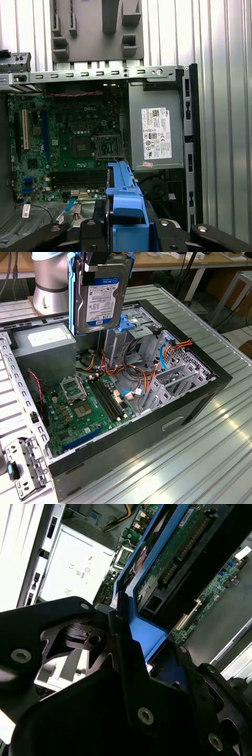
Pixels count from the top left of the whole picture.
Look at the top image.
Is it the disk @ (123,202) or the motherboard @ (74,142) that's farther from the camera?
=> the motherboard
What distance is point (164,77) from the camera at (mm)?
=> around 308 millimetres
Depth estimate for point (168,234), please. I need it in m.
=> around 0.101 metres
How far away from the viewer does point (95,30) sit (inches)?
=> around 18.3 inches
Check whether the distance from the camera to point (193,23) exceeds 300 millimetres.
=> yes
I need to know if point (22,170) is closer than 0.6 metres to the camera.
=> yes
